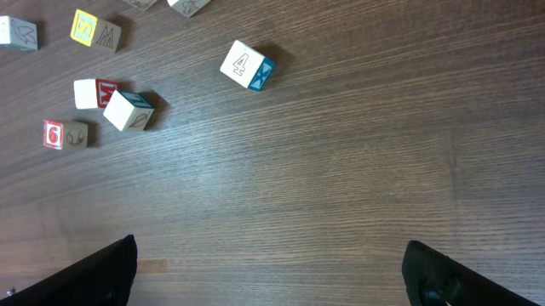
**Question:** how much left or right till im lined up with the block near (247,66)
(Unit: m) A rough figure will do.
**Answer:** 0.02 m to the left

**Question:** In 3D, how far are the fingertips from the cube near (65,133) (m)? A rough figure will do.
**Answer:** 0.31 m

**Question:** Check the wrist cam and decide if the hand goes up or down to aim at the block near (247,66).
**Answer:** Up

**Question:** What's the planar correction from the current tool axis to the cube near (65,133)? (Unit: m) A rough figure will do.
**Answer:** 0.23 m to the left / 0.03 m down

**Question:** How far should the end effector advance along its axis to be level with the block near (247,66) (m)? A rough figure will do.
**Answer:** 0.17 m

